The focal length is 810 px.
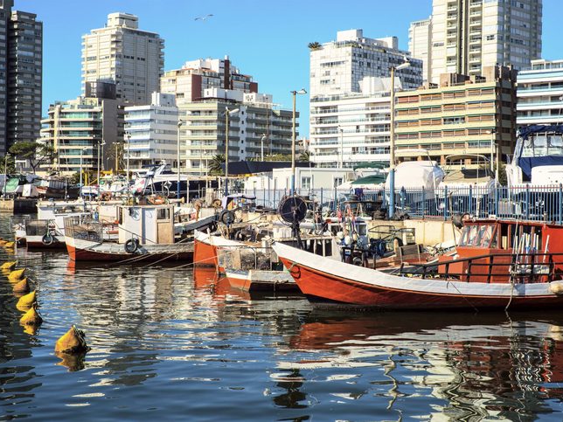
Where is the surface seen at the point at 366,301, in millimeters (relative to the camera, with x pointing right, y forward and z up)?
(2565, 24429, -2737)

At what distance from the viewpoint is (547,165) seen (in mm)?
42475

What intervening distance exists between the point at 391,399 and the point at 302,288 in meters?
9.70

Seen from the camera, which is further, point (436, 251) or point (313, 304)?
point (436, 251)

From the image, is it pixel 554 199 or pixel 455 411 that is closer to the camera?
pixel 455 411

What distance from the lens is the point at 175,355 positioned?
1895cm

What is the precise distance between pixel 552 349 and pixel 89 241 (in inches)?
1101

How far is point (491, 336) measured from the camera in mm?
21155

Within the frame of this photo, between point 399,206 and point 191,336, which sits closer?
point 191,336

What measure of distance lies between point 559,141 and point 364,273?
2492 cm

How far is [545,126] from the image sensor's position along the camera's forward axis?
44571 millimetres

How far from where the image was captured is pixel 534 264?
2377cm

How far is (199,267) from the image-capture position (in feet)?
126

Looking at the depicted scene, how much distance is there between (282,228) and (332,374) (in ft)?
46.6

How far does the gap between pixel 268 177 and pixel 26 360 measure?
184ft

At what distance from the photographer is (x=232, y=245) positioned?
3221 cm

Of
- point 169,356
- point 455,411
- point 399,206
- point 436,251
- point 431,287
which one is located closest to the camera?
point 455,411

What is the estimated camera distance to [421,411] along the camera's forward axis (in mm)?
14405

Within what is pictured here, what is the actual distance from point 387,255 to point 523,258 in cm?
691

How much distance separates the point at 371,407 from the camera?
48.1ft

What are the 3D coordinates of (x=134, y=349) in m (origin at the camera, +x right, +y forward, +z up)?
(-3.55, 19.54, -3.35)

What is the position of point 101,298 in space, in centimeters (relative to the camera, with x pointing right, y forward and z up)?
(-644, 2906, -313)

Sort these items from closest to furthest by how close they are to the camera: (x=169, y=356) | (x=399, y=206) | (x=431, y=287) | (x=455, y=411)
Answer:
(x=455, y=411), (x=169, y=356), (x=431, y=287), (x=399, y=206)
